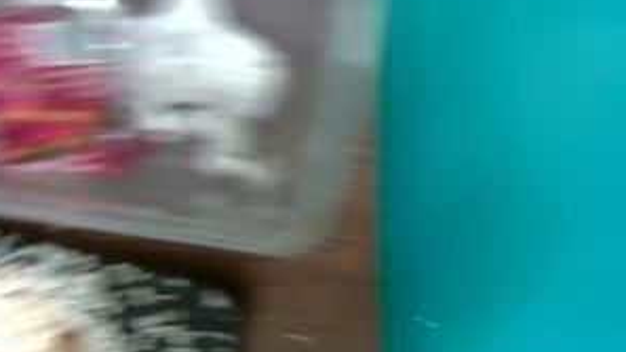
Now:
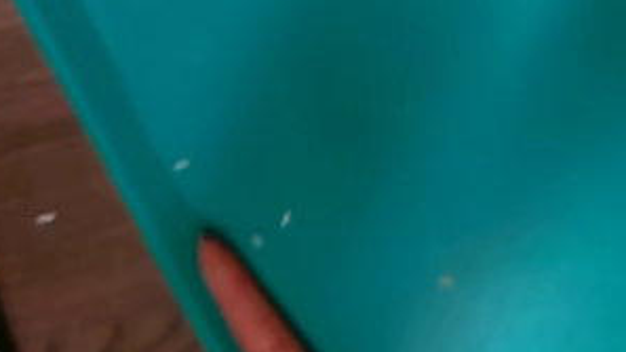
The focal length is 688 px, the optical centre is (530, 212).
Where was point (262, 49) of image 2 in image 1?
[515, 263]
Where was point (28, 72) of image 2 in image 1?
[349, 233]
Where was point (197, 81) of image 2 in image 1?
[462, 271]
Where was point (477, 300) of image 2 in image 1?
out of view
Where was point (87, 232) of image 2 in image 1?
out of view
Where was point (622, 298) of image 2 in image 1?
out of view
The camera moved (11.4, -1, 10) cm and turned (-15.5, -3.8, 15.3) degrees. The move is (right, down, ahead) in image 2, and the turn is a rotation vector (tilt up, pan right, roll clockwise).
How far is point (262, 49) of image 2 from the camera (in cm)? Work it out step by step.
Same point in image 1: (515, 263)
Lens distortion: small
Corrected for the turn = (515, 263) rotated by (15.5, 3.8, -15.3) degrees = (550, 73)
Shift in x = 550 - 262 = 288 px
Pixels from centre = 550 - 530 = 20 px
Depth = (focal length * move right - pixels from centre * move ahead) / shift = (688 * 11.4 - 20 * 10) / 288 = (7843.2 - 200) / 288 = 7643.2 / 288 = 26.5 cm
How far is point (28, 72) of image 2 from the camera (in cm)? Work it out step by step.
Same point in image 1: (349, 233)
Lens distortion: too large to triangulate
Depth: about 26.0 cm
